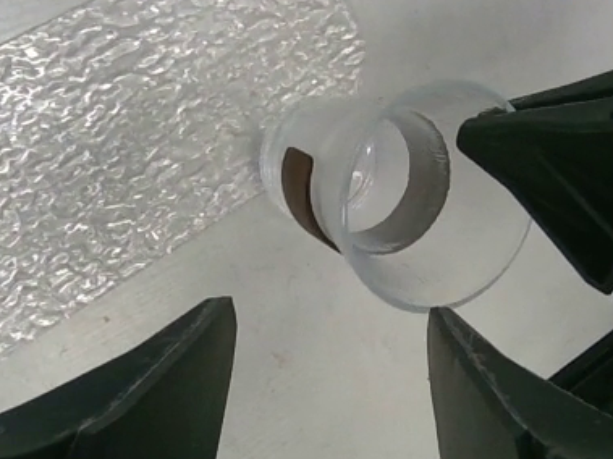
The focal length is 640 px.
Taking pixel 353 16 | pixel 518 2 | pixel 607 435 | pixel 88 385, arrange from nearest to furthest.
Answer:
pixel 607 435 < pixel 88 385 < pixel 353 16 < pixel 518 2

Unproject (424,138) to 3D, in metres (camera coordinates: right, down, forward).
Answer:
(0.048, -0.037, 0.254)

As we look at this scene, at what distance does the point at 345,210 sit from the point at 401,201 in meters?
0.06

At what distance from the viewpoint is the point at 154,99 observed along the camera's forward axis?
0.31 m

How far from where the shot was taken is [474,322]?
0.40 m

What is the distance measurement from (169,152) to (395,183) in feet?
0.38

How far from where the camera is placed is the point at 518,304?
16.31 inches

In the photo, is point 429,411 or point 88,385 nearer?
point 88,385

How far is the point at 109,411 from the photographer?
8.5 centimetres

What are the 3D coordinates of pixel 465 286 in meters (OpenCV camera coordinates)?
(0.058, 0.021, 0.229)

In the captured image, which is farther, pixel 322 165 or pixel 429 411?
pixel 429 411

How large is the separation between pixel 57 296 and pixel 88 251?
0.083ft

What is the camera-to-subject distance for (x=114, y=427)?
0.08m

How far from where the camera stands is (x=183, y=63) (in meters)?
0.31

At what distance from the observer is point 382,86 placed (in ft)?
1.16

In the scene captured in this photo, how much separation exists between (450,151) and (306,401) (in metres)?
0.18

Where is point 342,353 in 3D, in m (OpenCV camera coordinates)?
(0.021, 0.072, 0.370)

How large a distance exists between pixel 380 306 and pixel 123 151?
0.552 feet

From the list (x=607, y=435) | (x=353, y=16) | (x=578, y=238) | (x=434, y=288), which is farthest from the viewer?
(x=353, y=16)

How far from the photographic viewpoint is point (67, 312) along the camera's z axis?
30.9cm

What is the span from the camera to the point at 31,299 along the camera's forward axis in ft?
0.99

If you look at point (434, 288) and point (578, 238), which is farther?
point (434, 288)

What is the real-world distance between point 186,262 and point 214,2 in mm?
129
